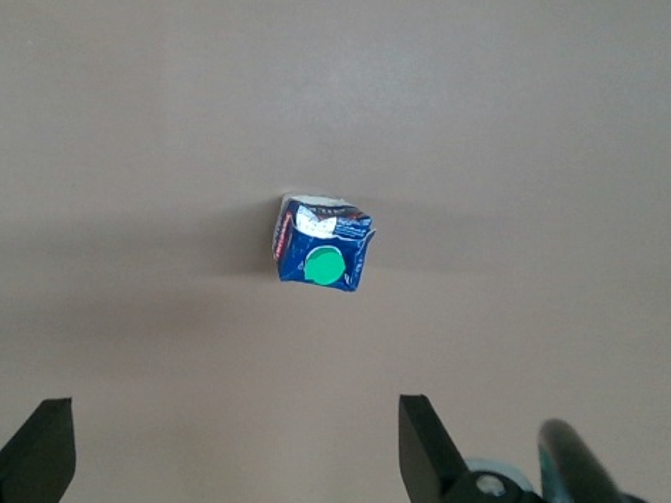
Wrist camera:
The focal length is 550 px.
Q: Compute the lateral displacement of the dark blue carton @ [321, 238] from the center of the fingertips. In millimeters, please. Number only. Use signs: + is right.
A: +52
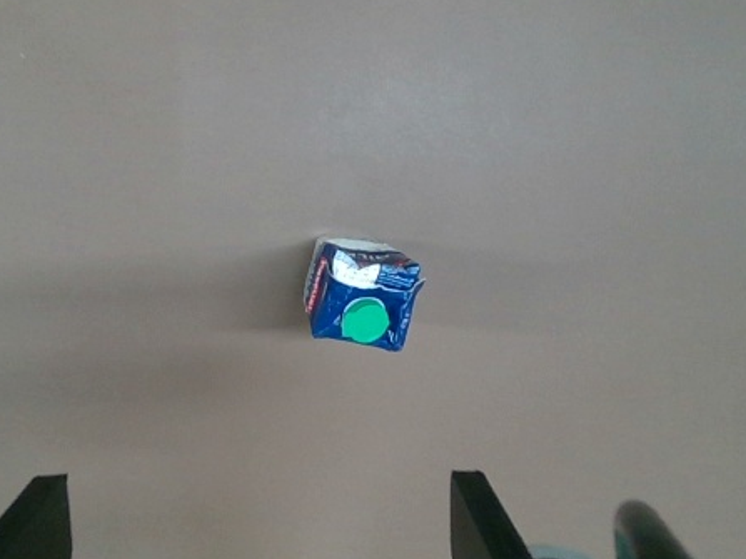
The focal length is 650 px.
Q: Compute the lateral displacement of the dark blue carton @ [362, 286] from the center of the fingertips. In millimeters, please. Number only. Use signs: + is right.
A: +55
